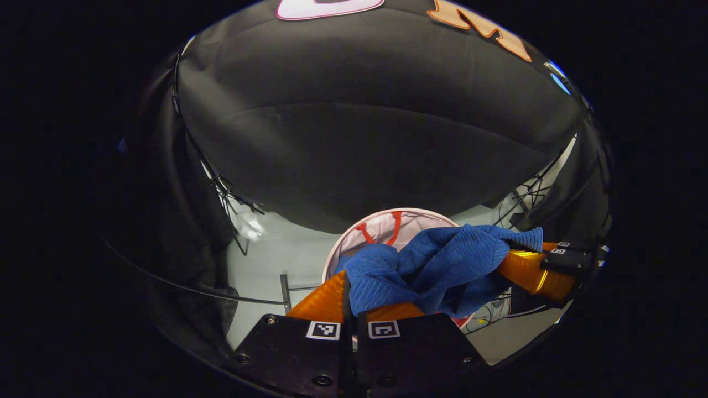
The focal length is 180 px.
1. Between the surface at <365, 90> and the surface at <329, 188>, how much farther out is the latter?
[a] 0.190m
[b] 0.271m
b
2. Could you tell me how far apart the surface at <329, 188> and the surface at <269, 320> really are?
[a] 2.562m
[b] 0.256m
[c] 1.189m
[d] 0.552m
d
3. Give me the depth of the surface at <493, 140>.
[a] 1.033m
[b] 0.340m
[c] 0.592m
b
